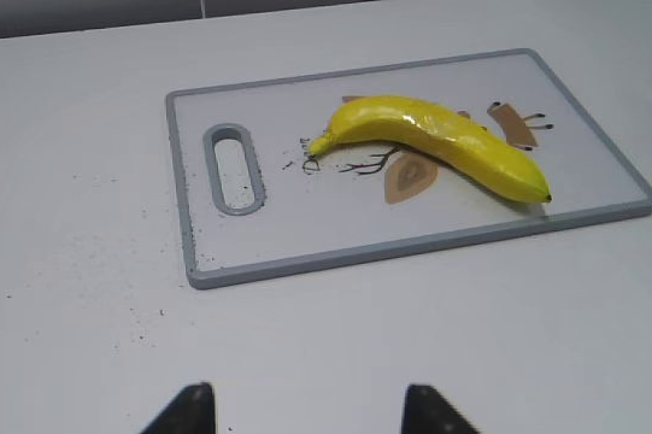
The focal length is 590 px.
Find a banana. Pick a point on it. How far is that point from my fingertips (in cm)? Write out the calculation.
Where the fingertips would meet: pixel (307, 432), depth ≈ 12.0 cm
Banana: pixel (423, 125), depth ≈ 46.3 cm
Forward = object depth − fingertip depth = 46.3 − 12.0 = 34.3 cm
Right of the fingertips ≈ 9.7 cm
Down from the fingertips ≈ -14.7 cm
Distance = √(forward² + right² + down²) = √(34.3² + 9.7² + (-14.7)²) = 38.6 cm
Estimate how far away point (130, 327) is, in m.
0.40
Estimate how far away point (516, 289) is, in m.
0.41
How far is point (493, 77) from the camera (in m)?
0.56
